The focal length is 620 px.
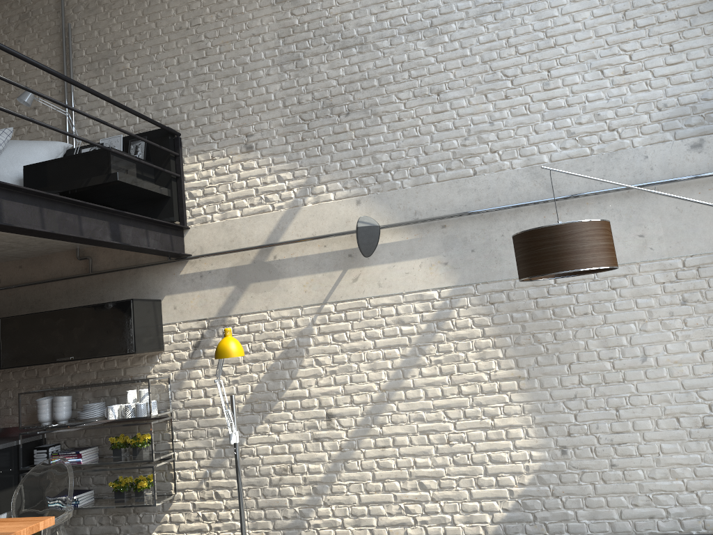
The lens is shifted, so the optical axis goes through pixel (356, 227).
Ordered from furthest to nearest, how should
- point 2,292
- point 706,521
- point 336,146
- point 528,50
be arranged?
point 2,292, point 336,146, point 528,50, point 706,521

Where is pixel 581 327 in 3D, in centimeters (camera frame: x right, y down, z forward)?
(154, 69, 421)

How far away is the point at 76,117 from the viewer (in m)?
5.66

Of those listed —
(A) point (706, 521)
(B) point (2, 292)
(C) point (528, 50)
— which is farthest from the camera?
(B) point (2, 292)

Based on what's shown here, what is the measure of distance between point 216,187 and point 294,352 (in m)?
1.53

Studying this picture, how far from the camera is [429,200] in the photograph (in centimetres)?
462

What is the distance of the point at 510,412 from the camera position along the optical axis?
4257 millimetres

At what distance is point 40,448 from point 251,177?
2796 mm

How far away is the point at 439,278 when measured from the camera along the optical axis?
4522 millimetres

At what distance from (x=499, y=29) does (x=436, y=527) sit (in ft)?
11.9

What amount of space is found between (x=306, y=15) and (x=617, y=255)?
3.09 meters

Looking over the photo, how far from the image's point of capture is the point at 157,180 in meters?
5.19

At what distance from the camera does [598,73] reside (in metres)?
4.40

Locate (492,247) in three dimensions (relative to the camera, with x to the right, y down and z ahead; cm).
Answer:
(98, 15, 444)

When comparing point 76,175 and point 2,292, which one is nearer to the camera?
point 76,175

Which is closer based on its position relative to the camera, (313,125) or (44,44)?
(313,125)

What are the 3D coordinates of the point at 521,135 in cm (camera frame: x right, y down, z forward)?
(121, -67, 450)

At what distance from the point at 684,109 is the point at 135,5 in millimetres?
4662

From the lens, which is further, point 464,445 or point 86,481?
point 86,481

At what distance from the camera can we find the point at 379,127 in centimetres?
481

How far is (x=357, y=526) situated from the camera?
14.6 ft

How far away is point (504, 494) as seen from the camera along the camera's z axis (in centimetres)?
420

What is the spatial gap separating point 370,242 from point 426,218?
46 centimetres
